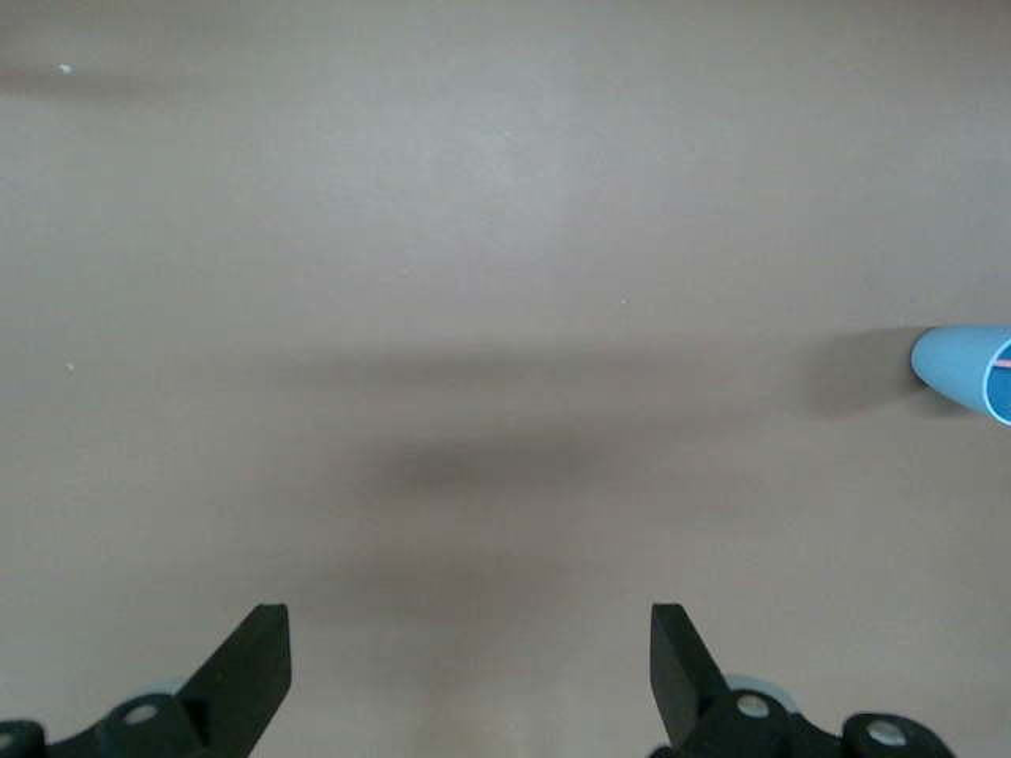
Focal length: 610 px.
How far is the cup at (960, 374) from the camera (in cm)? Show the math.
True size ≈ 7.2 cm
Edge pixels: (960, 326), (960, 405)
Size in pixels = 405 − 326 = 79 px
Depth = focal length × true size / size in pixels = 610 × 7.2 / 79 = 55.6 cm
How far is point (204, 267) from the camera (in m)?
0.528
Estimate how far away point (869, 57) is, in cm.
50.6
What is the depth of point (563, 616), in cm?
63.0
